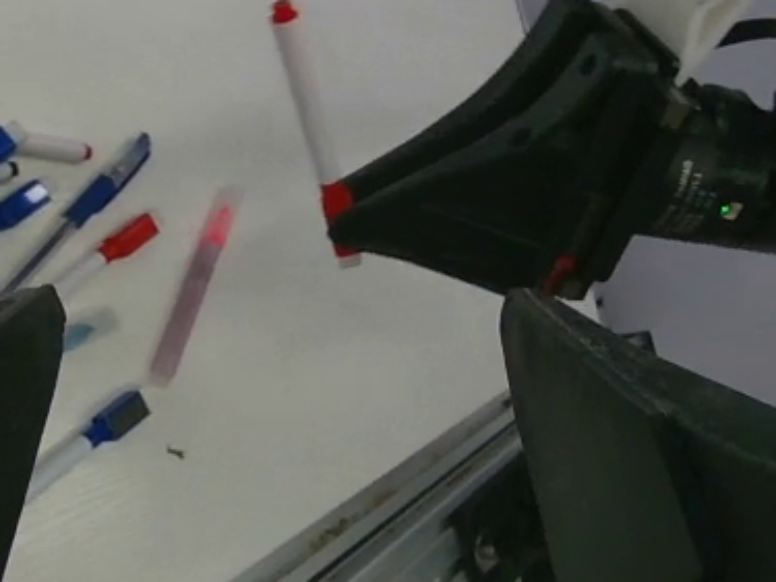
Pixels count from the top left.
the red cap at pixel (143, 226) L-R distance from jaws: left 7.4 centimeters
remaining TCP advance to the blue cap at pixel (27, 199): 14.1 centimeters
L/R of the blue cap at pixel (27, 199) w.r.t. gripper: left
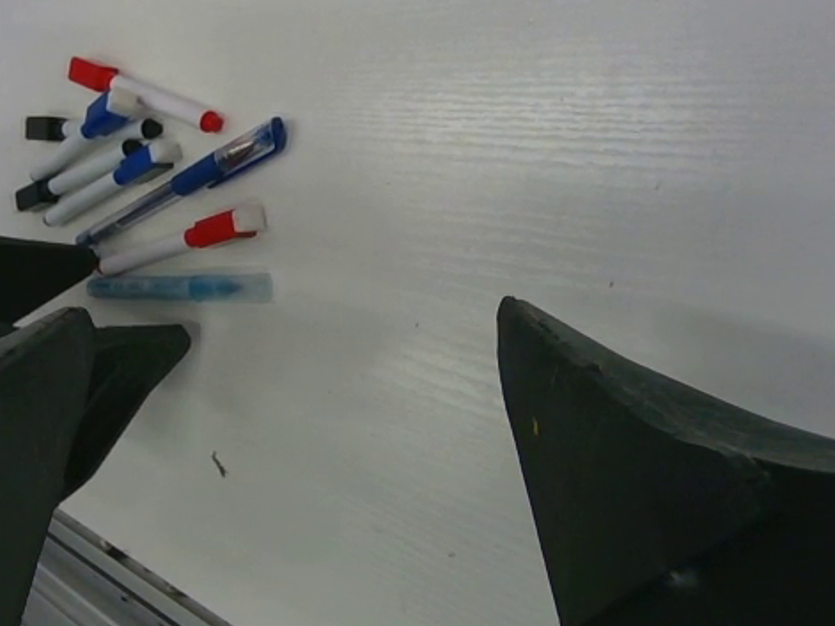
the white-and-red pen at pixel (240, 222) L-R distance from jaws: left 2.5 centimeters
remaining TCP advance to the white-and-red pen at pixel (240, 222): 10.3 centimeters
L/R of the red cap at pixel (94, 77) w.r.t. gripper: left
